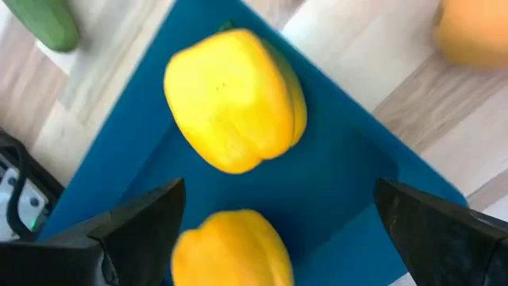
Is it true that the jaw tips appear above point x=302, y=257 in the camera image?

Yes.

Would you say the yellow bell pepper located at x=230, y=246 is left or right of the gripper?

My answer: left.

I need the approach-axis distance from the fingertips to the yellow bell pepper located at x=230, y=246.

I'd say 4.1cm.

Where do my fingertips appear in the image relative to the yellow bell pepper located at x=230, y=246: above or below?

The fingertips appear above the yellow bell pepper located at x=230, y=246 in the image.

